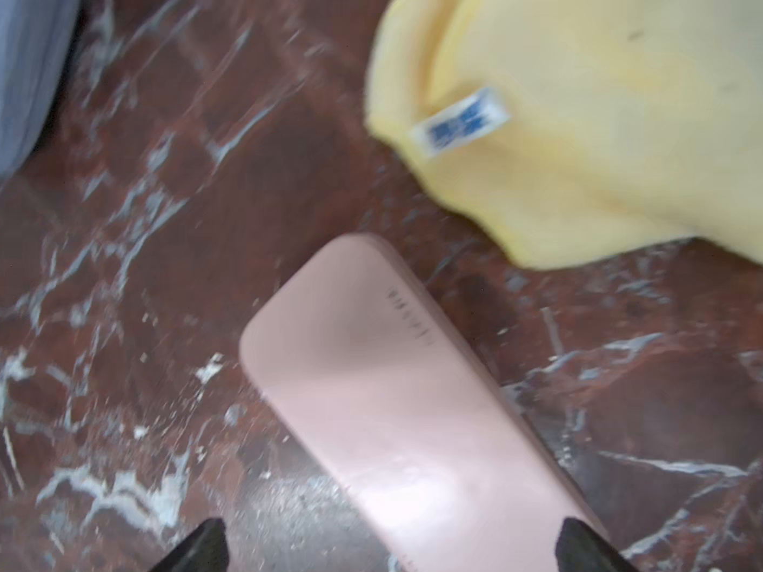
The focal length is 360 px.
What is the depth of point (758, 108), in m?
0.107
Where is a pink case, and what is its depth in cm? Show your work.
Location: (360, 363)
Edges: (358, 507), (501, 394)
Span in pixels = √((501 − 358)² + (507 − 394)²) = 182 px
True span ≈ 6.9 cm
Depth = focal length × true span ÷ span in pixels = 360 × 6.9 ÷ 182 = 13.6 cm
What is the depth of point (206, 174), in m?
0.158
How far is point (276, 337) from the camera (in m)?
0.135
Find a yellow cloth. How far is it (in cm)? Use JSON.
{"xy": [724, 120], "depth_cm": 10.9}
